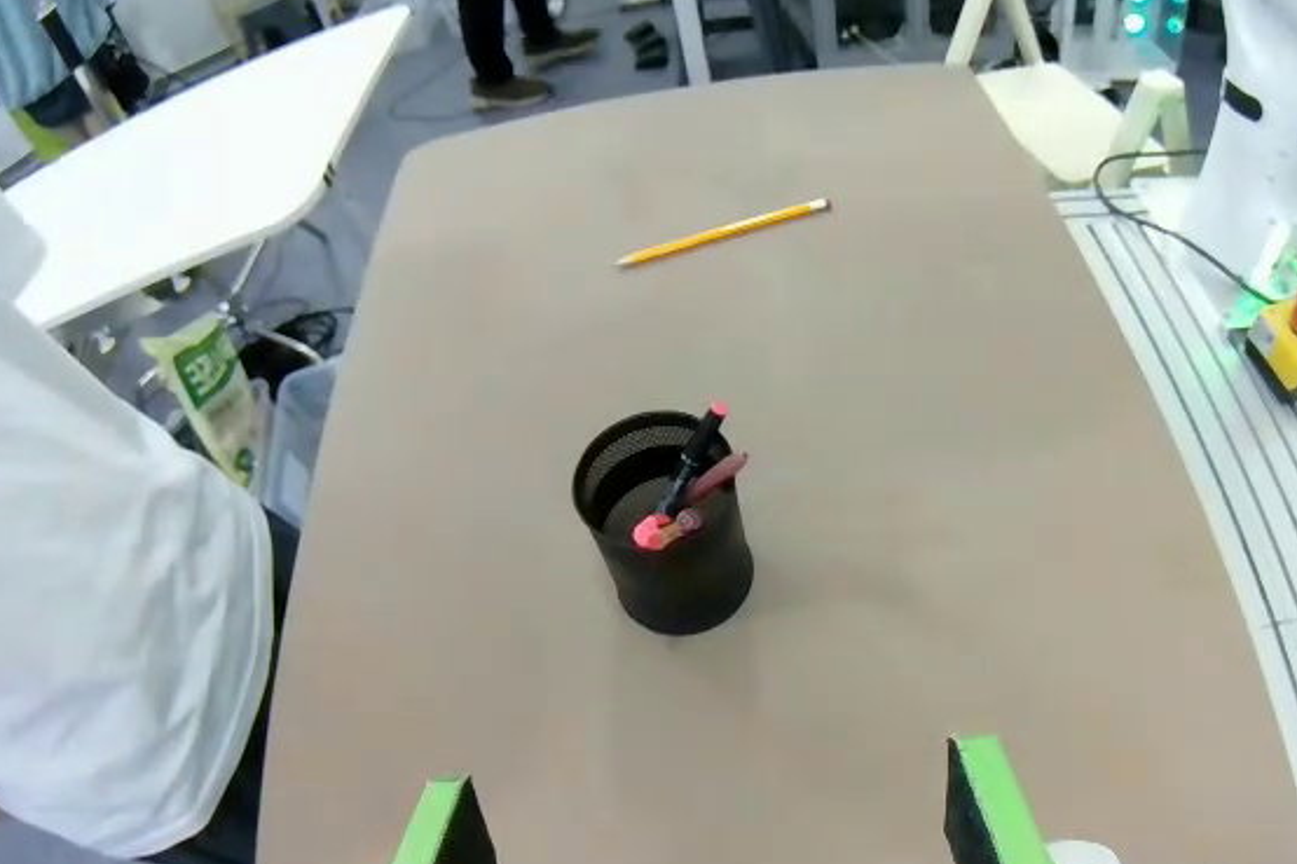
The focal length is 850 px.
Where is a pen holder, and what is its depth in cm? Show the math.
Pixel: (680, 588)
Edges: (620, 421), (714, 625)
Size in the image = sqrt((714 - 620)**2 + (625 - 421)**2) = 225 px
Actual size ~ 12.4 cm
Depth = focal length * actual size / size in the image = 850 * 12.4 / 225 = 46.8 cm
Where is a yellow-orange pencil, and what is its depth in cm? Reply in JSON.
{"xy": [815, 207], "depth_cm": 65.5}
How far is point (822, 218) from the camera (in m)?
0.65
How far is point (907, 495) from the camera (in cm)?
50.9
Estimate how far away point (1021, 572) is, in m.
0.47
